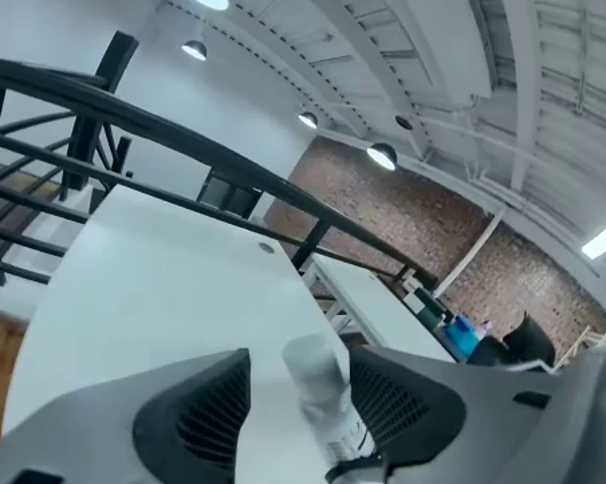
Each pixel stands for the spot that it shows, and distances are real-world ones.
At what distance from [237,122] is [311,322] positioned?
5764 millimetres

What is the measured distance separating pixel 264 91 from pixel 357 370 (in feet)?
20.406

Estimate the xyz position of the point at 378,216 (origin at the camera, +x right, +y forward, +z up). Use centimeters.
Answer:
(164.6, 426.0, 55.6)

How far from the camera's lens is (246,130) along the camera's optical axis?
504.3cm

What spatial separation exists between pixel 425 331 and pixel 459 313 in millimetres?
2592

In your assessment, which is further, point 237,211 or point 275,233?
point 237,211

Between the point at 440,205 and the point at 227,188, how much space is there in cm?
571.0

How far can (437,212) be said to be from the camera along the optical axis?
341.4cm

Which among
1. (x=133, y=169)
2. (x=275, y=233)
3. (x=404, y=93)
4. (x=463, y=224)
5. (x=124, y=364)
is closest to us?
(x=124, y=364)

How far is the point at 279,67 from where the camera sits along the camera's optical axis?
4176mm

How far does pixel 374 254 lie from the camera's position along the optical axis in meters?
4.125

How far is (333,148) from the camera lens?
5.741 meters

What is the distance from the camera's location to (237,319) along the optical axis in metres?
0.368

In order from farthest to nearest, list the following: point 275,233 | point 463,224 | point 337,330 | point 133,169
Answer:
point 133,169 → point 463,224 → point 337,330 → point 275,233

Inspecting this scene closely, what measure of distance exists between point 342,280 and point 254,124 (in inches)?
220.11

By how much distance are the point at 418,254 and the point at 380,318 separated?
10.678 ft

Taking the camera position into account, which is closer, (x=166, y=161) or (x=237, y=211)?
(x=166, y=161)

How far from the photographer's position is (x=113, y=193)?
1.329 ft

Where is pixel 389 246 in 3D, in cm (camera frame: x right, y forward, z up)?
(66.2, 149.1, -3.0)

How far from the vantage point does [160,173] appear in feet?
14.551

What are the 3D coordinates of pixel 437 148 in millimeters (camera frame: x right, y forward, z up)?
(2701, 3449, 1878)

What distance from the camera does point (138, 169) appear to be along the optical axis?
4.063 metres

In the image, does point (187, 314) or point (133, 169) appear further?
point (133, 169)
